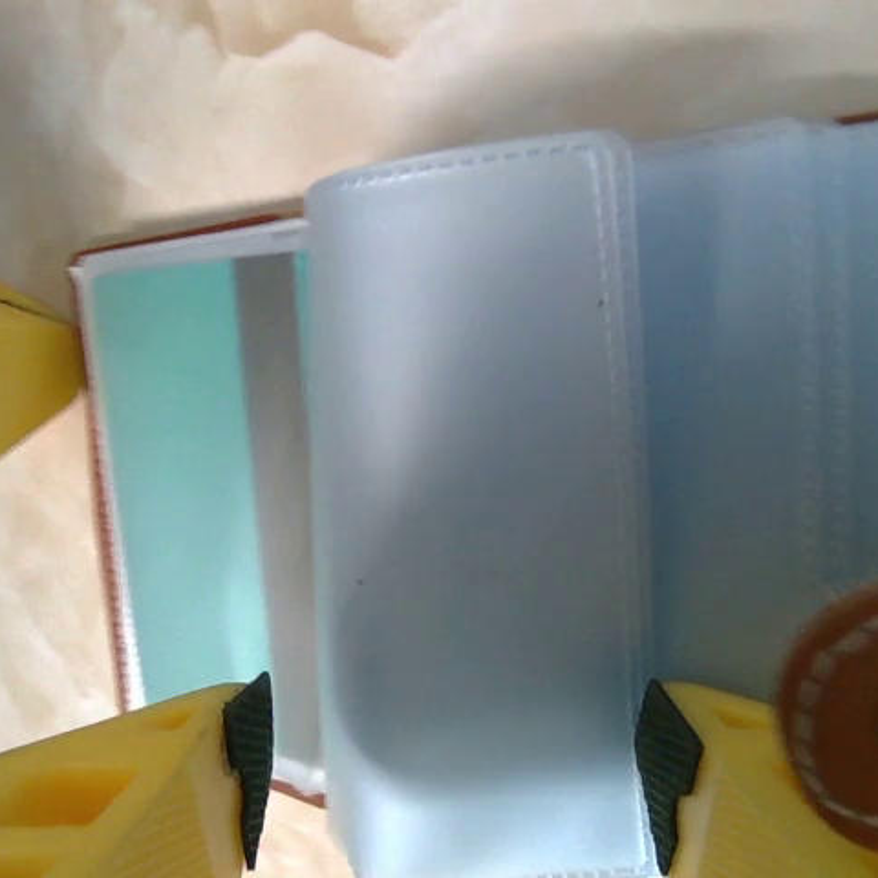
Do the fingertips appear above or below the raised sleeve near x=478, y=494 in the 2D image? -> In the 2D image, the fingertips are below the raised sleeve near x=478, y=494.
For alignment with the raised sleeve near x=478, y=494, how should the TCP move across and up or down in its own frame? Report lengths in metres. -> It's 0.003m to the right and 0.030m up.
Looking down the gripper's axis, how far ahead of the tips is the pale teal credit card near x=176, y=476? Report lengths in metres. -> Around 0.048m forward.
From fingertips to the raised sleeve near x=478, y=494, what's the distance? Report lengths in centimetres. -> Looks like 3.1cm.
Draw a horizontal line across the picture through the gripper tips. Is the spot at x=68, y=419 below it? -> No.
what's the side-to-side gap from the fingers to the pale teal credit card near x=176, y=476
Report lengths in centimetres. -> It's 5.1cm to the left.
